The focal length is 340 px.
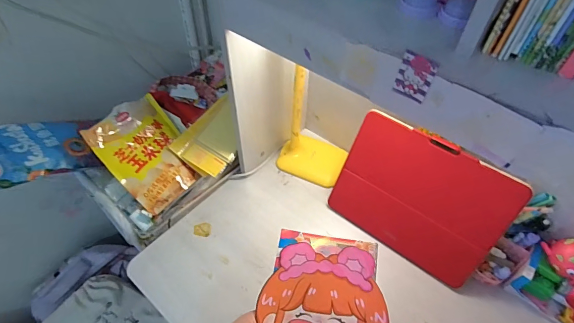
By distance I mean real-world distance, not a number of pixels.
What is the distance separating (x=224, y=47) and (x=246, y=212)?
1.108 ft

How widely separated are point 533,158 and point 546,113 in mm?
45

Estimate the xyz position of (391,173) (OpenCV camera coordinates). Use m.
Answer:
(0.196, 0.022, 0.635)

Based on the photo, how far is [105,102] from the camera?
0.784 meters

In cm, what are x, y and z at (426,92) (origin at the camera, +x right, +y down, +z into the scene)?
(14.1, -7.0, 34.1)

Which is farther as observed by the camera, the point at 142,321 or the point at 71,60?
the point at 142,321

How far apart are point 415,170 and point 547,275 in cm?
28.1

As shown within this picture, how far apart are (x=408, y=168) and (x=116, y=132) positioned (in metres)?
0.555

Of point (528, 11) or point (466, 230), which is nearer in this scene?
point (528, 11)

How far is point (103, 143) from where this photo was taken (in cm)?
63.4

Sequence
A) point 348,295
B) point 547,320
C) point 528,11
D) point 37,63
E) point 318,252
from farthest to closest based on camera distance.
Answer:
point 37,63
point 547,320
point 318,252
point 348,295
point 528,11

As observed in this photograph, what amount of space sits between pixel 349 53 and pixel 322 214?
0.402 meters

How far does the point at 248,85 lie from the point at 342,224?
0.332 meters

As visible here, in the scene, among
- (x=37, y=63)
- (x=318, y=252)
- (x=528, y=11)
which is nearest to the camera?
(x=528, y=11)

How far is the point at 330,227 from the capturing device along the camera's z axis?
68.8cm

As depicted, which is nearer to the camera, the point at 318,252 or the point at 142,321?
the point at 318,252

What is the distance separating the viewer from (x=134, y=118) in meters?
0.687

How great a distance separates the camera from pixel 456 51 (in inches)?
12.50

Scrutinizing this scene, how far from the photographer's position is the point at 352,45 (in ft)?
1.206

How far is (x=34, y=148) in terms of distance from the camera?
0.610 m

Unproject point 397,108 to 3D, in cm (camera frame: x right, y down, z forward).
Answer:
(12.4, -5.9, 38.0)

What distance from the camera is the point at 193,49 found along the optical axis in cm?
87.8

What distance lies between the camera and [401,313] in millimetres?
587
